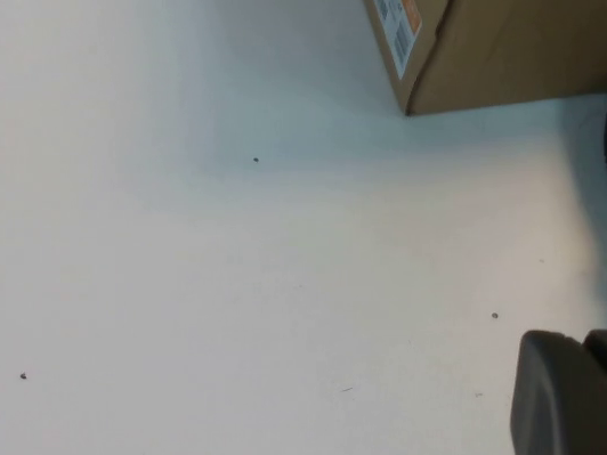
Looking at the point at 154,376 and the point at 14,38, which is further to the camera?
the point at 14,38

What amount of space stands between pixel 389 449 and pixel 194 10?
30.1 centimetres

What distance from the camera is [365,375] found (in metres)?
0.360

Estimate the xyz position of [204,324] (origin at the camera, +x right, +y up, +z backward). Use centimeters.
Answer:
(-5.2, -5.1, -36.3)

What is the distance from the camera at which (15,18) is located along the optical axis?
440 mm

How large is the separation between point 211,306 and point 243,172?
0.086 m

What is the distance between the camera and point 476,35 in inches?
15.08

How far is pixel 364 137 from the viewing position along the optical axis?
429 millimetres

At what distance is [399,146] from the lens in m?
0.429

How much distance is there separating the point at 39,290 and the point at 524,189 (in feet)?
0.934

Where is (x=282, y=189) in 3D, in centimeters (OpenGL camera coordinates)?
(-1.2, 2.2, -40.6)

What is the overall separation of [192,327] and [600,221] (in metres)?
0.252

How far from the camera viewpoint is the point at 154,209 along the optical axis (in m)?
0.391

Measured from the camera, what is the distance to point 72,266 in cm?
36.9

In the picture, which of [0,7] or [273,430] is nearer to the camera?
[273,430]

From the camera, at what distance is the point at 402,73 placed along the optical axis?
424 mm

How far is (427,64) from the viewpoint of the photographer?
0.396 meters

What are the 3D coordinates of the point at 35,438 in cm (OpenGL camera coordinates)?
(-12.6, -10.0, -32.8)

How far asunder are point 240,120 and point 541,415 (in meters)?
0.357

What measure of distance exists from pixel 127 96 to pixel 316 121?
0.379ft
